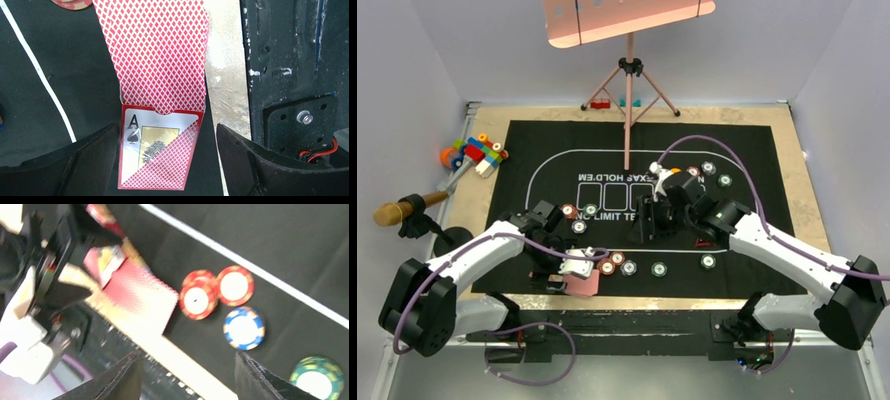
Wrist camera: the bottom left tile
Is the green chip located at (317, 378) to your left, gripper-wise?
Nope
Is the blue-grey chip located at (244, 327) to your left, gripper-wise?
Nope
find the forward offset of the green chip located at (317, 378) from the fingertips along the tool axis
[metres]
0.053 metres
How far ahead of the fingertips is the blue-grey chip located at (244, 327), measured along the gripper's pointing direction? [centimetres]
10.6 centimetres
